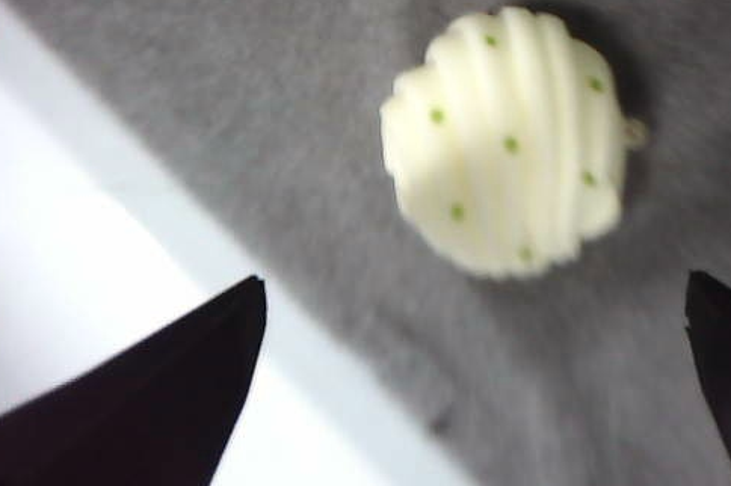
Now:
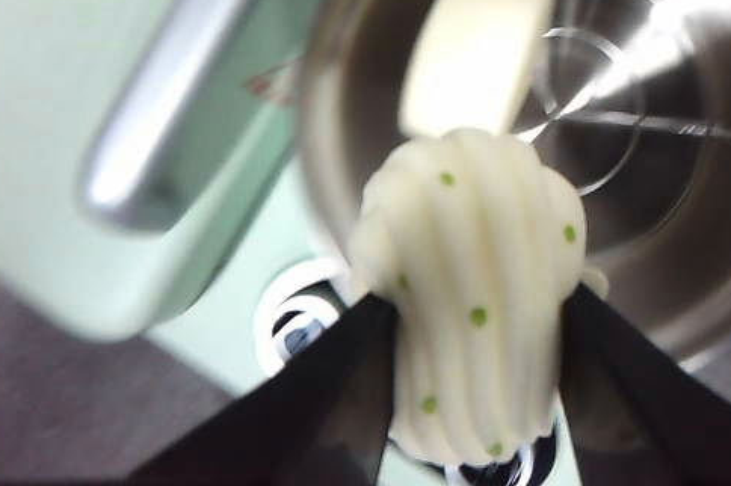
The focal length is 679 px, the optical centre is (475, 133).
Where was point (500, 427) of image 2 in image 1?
moved
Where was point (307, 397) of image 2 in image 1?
on the gripper
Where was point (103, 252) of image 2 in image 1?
out of view
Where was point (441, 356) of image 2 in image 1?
moved
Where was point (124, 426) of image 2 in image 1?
out of view
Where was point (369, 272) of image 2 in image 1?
moved
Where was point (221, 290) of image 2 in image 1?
out of view
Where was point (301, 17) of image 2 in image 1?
out of view
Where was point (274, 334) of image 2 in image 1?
out of view
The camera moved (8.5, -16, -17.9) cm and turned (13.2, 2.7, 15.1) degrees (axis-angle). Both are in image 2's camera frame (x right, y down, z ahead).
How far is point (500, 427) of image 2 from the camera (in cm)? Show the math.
Match in image 1: it moved, so can't triangulate
Depth by eye ≈ 10.8 cm
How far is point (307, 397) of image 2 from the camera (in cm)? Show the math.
Match in image 1: it moves with the camera, so can't triangulate
Depth by eye ≈ 8.1 cm
